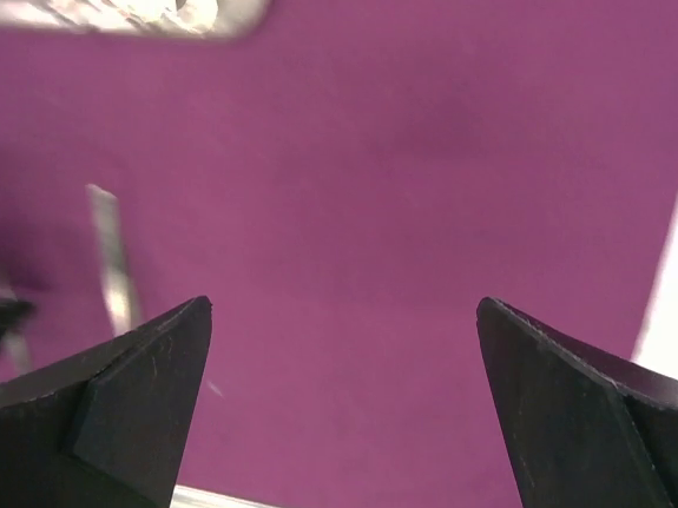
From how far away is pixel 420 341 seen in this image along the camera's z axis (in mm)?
296

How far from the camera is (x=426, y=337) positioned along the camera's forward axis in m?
0.294

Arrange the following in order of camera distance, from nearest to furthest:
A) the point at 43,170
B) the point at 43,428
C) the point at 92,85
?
1. the point at 43,428
2. the point at 92,85
3. the point at 43,170

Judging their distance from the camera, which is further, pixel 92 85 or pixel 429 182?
pixel 92 85

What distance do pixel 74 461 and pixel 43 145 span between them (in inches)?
11.37

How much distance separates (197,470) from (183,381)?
319 mm

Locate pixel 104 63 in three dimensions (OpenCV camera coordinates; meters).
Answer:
(-0.136, -0.111, 0.269)

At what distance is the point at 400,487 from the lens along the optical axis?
0.350 meters

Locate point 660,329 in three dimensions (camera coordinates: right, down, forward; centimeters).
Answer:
(18.4, 4.3, 25.9)

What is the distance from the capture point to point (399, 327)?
29.5 cm

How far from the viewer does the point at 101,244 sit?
32.2 cm

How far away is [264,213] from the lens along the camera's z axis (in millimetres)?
285

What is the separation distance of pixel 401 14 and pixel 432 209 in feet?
0.332

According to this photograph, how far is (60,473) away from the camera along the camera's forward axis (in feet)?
0.237

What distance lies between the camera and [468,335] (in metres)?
0.287

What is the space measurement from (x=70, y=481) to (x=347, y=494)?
1.091 ft

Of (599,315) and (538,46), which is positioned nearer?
(538,46)

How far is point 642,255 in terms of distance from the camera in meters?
0.245

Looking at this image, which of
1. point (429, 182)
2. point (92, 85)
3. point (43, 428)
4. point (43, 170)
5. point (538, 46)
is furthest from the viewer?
point (43, 170)

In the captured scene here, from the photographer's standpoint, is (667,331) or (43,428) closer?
(43,428)

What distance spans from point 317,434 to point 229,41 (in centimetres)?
27.1

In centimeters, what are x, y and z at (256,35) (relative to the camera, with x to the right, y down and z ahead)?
(-4.4, -11.6, 24.5)
